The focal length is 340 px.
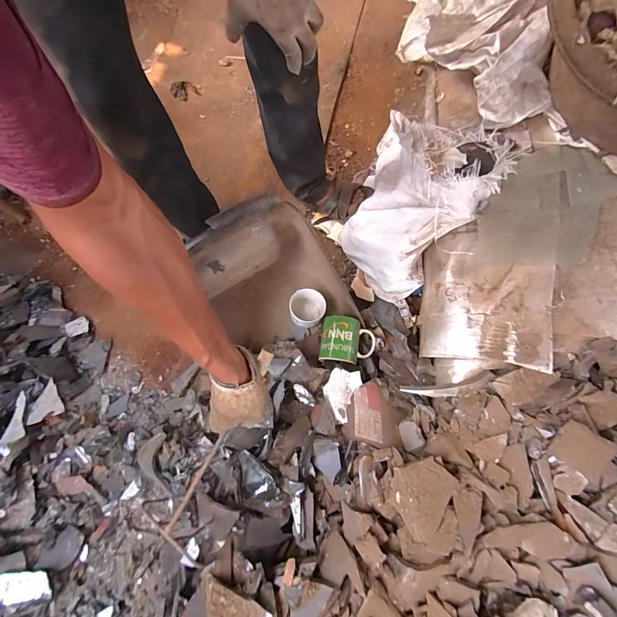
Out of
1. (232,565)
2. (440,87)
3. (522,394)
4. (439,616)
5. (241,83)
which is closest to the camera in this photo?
(439,616)

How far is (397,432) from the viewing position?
0.618 metres

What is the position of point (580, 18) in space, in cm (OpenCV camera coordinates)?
(44.4, -47.4, 55.8)

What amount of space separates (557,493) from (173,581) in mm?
641

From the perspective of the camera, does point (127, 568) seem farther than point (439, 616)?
Yes

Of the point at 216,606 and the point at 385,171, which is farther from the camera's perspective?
the point at 385,171

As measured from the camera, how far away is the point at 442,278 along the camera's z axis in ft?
2.374

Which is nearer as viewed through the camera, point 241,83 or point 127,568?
point 127,568

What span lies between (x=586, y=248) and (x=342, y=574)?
69.7cm

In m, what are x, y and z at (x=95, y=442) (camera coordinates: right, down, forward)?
(-0.433, 0.272, 0.694)

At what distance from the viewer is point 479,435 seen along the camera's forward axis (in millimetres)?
584

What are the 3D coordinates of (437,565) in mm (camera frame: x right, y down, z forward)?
(183, 364, 482)

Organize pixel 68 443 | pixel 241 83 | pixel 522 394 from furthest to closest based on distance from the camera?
1. pixel 241 83
2. pixel 68 443
3. pixel 522 394

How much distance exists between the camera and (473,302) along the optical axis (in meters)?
0.660

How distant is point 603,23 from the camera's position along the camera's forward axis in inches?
22.28

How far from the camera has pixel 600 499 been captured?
525 mm

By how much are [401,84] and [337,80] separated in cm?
20.4

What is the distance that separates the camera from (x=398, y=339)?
28.28 inches

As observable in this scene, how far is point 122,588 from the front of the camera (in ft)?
1.959

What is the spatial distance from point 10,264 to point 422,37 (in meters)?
1.222

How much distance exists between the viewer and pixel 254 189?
0.955 m

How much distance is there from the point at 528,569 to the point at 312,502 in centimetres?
34.0

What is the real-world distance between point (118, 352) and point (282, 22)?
0.726 meters
